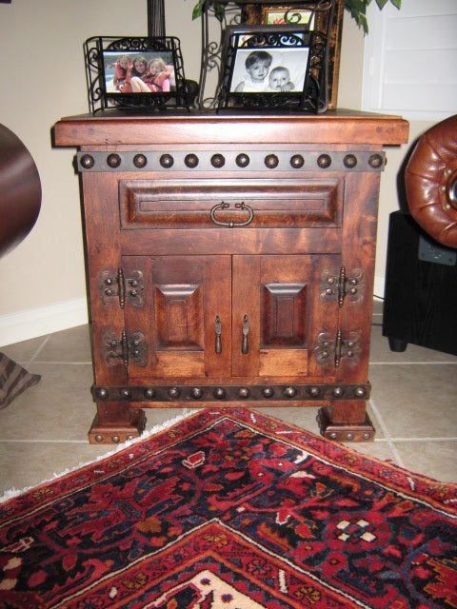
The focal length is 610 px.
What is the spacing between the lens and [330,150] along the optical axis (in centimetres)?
133

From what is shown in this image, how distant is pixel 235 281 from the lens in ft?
4.66

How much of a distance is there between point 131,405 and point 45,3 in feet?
4.42

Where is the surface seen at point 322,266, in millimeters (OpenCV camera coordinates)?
(217, -87, 1410)

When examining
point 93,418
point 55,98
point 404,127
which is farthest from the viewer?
point 55,98

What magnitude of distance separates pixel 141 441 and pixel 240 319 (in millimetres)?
389

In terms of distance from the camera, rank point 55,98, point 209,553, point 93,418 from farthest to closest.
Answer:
point 55,98 > point 93,418 > point 209,553

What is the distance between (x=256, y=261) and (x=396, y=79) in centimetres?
128

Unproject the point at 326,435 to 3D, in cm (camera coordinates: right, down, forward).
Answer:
(24, 33, 151)

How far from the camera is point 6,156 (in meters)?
1.15

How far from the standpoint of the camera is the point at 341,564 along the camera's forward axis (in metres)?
1.09

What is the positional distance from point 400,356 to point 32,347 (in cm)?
126

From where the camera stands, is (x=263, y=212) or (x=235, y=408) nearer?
(x=263, y=212)

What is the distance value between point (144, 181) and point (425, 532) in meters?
0.93

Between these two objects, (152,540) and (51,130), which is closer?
(152,540)

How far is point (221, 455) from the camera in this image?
56.4 inches

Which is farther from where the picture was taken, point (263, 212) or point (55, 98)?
point (55, 98)

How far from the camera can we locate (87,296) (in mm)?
2291

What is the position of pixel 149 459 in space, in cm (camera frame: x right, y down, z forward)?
(-19, 36, 142)

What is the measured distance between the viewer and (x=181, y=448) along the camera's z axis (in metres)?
1.46

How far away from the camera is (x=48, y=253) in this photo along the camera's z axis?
2.17m

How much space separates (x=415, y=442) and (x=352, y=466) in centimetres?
23

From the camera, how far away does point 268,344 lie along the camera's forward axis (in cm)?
147
